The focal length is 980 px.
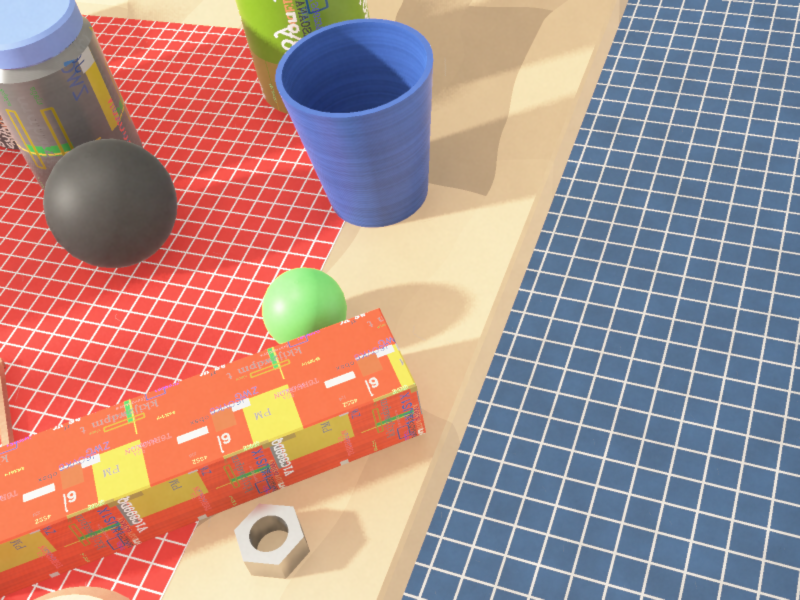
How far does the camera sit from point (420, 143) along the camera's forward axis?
1.599ft

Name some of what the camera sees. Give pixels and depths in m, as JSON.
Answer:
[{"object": "nut", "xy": [261, 527], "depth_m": 0.407}, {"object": "cup", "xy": [371, 143], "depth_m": 0.465}]

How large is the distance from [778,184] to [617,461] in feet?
1.850

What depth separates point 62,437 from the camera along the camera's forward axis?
0.412 meters

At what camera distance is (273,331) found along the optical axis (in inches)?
17.82

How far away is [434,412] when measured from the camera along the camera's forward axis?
441mm

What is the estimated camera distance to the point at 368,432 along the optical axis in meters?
0.418

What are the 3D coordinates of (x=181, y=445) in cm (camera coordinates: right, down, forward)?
(-8.9, 6.0, 40.1)

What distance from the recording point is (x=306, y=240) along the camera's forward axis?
1.710 ft

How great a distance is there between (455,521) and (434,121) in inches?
29.76

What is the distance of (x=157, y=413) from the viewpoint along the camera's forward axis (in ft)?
1.356

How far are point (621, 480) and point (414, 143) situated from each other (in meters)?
0.851

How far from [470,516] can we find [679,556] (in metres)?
0.253

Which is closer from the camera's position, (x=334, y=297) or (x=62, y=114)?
(x=334, y=297)

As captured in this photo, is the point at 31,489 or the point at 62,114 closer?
the point at 31,489

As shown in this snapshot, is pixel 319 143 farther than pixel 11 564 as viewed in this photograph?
Yes

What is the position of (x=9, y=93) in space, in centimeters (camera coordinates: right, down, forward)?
(-20.0, -10.6, 50.2)

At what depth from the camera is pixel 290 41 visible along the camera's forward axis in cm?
53.9
